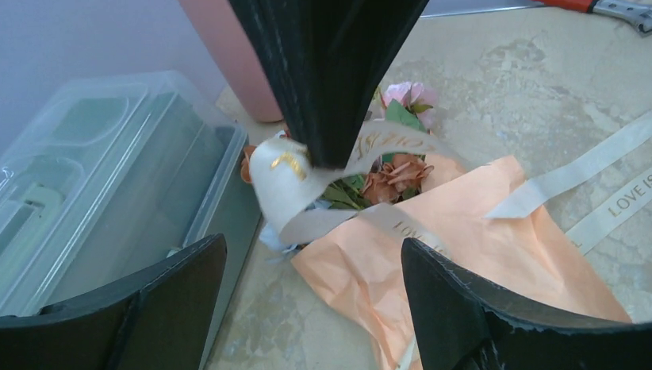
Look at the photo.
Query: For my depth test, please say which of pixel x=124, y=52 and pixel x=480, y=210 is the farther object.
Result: Pixel x=124, y=52.
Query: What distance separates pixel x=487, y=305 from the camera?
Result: ~7.6cm.
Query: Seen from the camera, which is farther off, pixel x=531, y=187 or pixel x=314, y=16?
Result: Pixel x=531, y=187.
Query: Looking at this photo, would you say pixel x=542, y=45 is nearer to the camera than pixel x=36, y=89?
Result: Nope.
